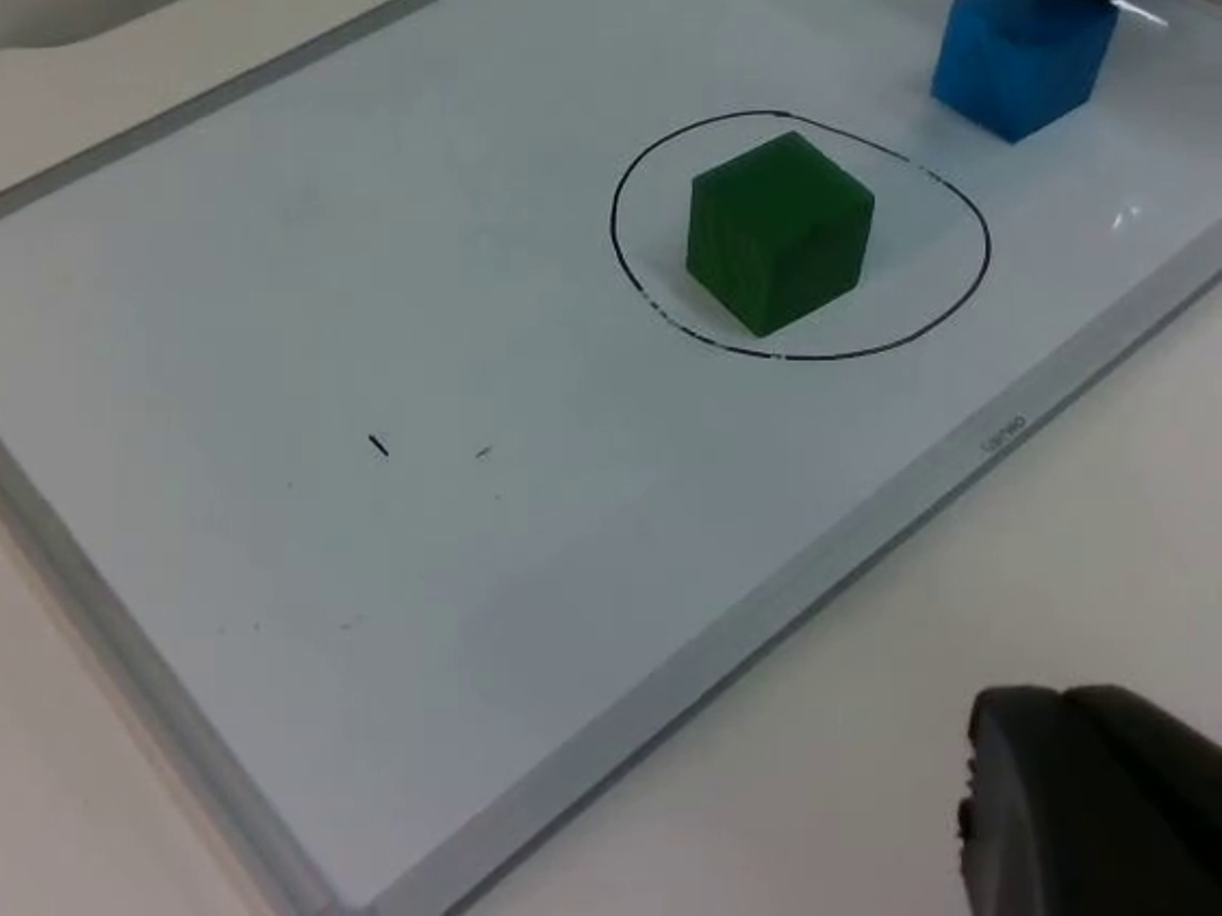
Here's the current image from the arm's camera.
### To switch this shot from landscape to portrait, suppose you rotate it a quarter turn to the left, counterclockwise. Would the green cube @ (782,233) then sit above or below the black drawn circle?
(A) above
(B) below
B

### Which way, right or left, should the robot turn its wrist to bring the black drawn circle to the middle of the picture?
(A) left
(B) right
B

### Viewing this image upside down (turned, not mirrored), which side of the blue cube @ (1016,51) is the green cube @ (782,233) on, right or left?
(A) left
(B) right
B

